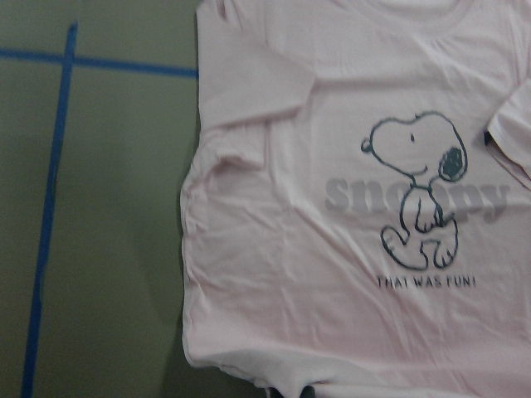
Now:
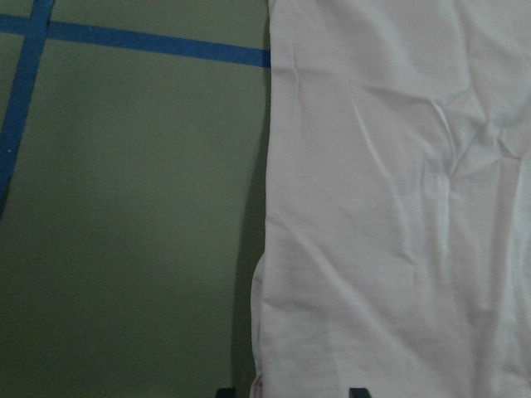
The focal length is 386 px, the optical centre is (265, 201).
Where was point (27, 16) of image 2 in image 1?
[63, 55]
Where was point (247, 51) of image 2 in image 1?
[173, 70]
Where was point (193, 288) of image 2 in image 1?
[149, 183]
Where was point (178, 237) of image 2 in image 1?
[141, 161]
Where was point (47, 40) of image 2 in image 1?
[73, 68]
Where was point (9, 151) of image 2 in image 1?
[60, 123]
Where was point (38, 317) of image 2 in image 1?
[80, 197]
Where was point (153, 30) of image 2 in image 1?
[125, 61]
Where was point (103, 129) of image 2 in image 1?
[104, 112]
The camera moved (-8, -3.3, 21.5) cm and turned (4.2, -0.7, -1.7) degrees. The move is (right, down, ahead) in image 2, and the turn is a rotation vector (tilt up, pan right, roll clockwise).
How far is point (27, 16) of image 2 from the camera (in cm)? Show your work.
Same point in image 1: (63, 55)
Lens distortion: small
Corrected for the turn = (63, 55) rotated by (-4.2, 0.7, 1.7) degrees = (78, 82)
Disparity in y = 82 - 16 = 66 px
Pixels from centre = 82 - 201 = -119 px
Depth = (focal length * move down - pixels from centre * move ahead) / disparity = (386 * (-3.3) - (-119) * 21.5) / 66 = (-1273.8 - (-2558.5)) / 66 = 1284.7 / 66 = 19.5 cm
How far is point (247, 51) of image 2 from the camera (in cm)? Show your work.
Same point in image 1: (173, 70)
Lens distortion: small
Corrected for the turn = (173, 70) rotated by (-4.2, 0.7, 1.7) degrees = (183, 99)
Disparity in x = 183 - 247 = -64 px
Pixels from centre = 183 - 265 = -82 px
Depth = (focal length * move right - pixels from centre * move ahead) / disparity = (386 * (-8) - (-82) * 21.5) / (-64) = (-3088 - (-1763)) / (-64) = -1325 / (-64) = 20.7 cm
